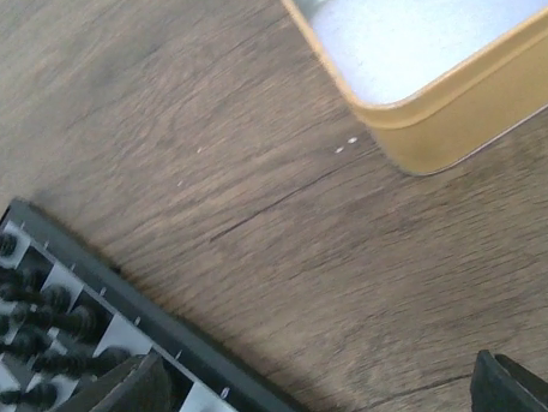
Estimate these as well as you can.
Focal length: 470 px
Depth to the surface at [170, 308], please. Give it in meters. 0.249 m
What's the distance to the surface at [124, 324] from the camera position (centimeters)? 23.8 cm
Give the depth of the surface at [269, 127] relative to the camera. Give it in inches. 10.0 in
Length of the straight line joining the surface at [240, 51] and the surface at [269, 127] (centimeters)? 6.3 cm
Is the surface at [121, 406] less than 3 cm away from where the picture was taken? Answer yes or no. no
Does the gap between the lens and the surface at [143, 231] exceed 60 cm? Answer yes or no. no
